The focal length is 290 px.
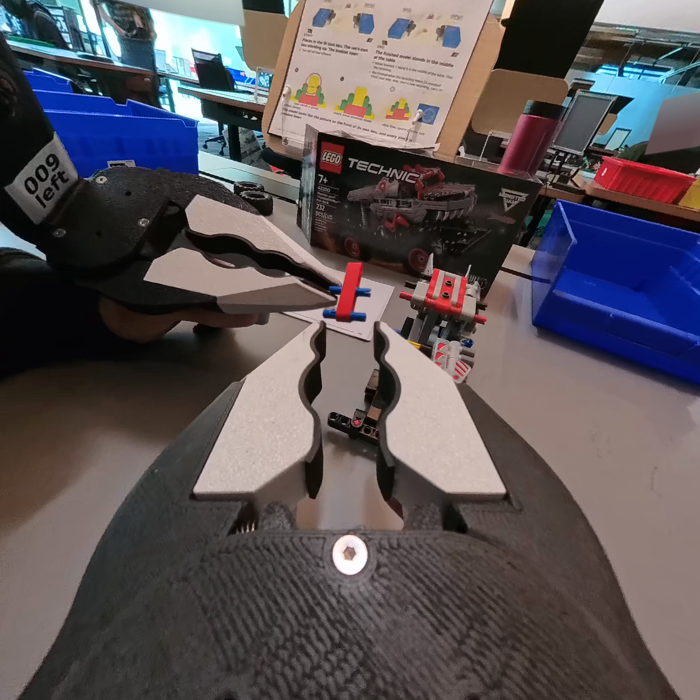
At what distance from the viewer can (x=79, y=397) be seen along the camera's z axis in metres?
0.20

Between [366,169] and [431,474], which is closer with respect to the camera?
[431,474]

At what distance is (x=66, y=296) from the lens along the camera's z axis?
0.20 meters

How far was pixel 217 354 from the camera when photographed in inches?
9.61

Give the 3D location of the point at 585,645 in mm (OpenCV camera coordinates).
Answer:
(33, 41, 41)

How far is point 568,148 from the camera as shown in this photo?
2020 millimetres

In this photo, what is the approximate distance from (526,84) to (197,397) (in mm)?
1763

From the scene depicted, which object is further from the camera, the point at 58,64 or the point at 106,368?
the point at 58,64

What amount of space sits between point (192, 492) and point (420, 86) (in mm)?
565

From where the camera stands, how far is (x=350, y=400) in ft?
0.75

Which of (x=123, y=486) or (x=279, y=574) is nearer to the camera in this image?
(x=279, y=574)

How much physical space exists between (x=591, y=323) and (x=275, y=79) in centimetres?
60.8

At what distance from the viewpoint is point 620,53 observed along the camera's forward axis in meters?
4.66

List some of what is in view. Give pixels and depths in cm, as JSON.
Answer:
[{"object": "red beam", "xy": [349, 291], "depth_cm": 16.3}, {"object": "table", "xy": [113, 435], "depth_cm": 17.9}, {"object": "half-built truck", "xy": [443, 307], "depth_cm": 18.6}]

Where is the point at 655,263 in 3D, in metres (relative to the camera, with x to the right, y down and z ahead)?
(0.499, -0.141, 0.480)

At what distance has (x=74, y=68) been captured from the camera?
99.52 inches

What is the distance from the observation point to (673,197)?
1232 millimetres

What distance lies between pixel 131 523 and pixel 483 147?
1847 mm
